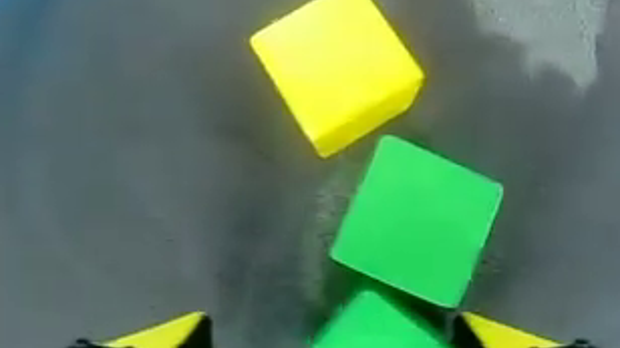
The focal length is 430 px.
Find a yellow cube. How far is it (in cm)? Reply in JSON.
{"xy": [337, 65], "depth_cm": 9.2}
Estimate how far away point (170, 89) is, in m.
0.12
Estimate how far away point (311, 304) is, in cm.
11.3
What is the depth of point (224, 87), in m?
0.12
